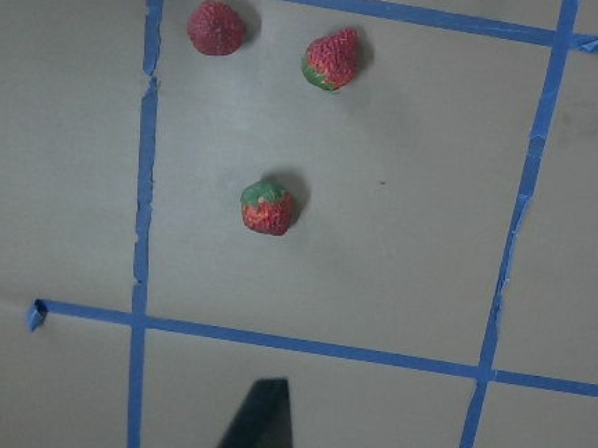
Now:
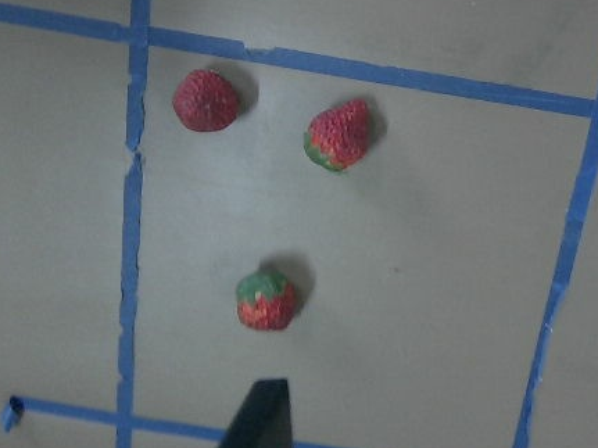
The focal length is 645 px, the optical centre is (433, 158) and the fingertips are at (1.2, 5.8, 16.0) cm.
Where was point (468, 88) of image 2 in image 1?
[445, 19]
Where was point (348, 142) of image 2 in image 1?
[341, 63]
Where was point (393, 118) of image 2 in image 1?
[379, 46]
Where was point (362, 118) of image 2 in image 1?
[353, 44]
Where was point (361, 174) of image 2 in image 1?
[351, 95]
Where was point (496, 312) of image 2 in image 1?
[469, 220]
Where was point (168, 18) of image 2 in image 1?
out of view
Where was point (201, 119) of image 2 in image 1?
[213, 42]
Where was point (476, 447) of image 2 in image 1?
[452, 342]
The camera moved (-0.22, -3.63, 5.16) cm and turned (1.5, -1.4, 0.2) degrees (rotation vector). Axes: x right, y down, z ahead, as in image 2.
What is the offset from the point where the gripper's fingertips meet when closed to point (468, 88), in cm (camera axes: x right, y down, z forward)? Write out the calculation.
Same point in image 1: (445, 19)
Lens distortion: small
With the camera's turn undone = (445, 19) rotated by (-1.5, 1.4, -0.2) degrees = (460, 36)
Parallax in y = 36 − 88 = -52 px
Pixels from centre = 36 − 158 = -122 px
Depth = (focal length × move down − pixels from centre × move ahead) ÷ parallax = (645 × (-3.63) − (-122) × 5.16) ÷ (-52) = (-2341.35 − (-629.52)) ÷ (-52) = -1711.83 ÷ (-52) = 32.9 cm
Right of the camera = (x − centre x) × depth ÷ focal length = (468 − 433) × 32.9 ÷ 645 = 1.8 cm
Down from the camera = (y − centre y) × depth ÷ focal length = (88 − 158) × 32.9 ÷ 645 = -3.6 cm
Offset = (right, down, depth) − fingertips = (1.8, -3.6, 32.9) − (1.2, 5.8, 16.0) = (0.6, -9.4, 16.9) cm
Between the fingers? no
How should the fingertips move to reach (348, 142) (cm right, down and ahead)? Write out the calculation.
Same point in image 1: (341, 63)
Lens distortion: small
With the camera's turn undone = (341, 63) rotated by (-1.5, 1.4, -0.2) degrees = (357, 81)
Parallax in y = 81 − 142 = -61 px
Pixels from centre = 81 − 158 = -77 px
Depth = (focal length × move down − pixels from centre × move ahead) ÷ parallax = (645 × (-3.63) − (-77) × 5.16) ÷ (-61) = (-2341.35 − (-397.32)) ÷ (-61) = -1944.03 ÷ (-61) = 31.9 cm
Right of the camera = (x − centre x) × depth ÷ focal length = (348 − 433) × 31.9 ÷ 645 = -4.2 cm
Down from the camera = (y − centre y) × depth ÷ focal length = (142 − 158) × 31.9 ÷ 645 = -0.8 cm
Offset = (right, down, depth) − fingertips = (-4.2, -0.8, 31.9) − (1.2, 5.8, 16.0) = (-5.4, -6.6, 15.9) cm
Between the fingers? no
